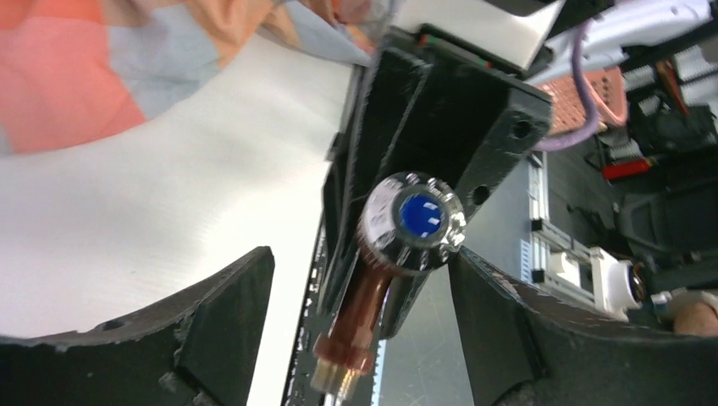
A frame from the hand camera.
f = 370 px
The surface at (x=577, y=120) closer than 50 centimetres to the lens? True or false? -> False
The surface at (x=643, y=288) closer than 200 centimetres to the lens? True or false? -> True
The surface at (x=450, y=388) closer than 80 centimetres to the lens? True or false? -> True
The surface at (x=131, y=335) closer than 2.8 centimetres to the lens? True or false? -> False
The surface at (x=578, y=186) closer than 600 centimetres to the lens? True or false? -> True
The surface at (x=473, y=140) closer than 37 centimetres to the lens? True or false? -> True
